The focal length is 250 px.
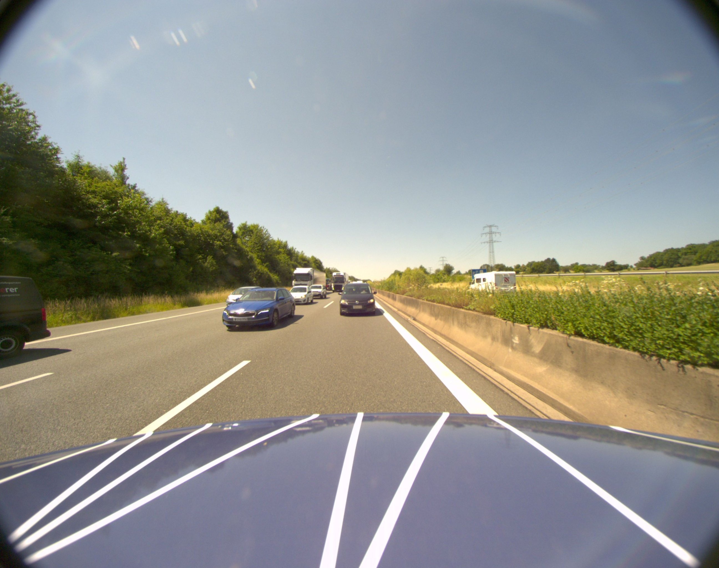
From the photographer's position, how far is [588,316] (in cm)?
298

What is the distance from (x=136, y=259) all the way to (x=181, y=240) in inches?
325

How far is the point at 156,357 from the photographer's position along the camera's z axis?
20.5 feet

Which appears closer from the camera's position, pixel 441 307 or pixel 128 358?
pixel 128 358

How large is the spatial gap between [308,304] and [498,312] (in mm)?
16599

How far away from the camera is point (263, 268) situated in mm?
44655

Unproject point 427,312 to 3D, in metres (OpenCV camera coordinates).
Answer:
(2.41, 0.91, 9.10)

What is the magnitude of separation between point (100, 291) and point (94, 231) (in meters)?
4.90

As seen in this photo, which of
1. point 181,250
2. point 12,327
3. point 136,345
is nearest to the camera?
point 12,327

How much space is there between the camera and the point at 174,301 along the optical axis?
18951 mm

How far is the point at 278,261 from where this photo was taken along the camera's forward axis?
56.8m

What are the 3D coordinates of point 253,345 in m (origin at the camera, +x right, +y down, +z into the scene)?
(-3.06, 1.67, 7.19)

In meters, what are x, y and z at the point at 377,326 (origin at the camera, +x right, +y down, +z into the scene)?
(0.65, 1.54, 9.70)

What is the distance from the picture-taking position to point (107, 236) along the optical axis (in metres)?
18.8

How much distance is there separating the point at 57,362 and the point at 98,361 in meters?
1.09

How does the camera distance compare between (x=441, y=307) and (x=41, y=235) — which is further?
(x=41, y=235)

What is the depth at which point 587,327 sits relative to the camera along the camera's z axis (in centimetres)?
302

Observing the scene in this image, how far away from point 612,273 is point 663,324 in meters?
34.8

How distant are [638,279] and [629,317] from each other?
31109 millimetres

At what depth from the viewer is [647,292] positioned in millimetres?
20126

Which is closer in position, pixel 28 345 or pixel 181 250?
pixel 28 345

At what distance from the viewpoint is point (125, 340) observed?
813cm

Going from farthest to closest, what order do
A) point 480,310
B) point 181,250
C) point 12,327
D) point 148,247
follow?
point 181,250, point 148,247, point 12,327, point 480,310
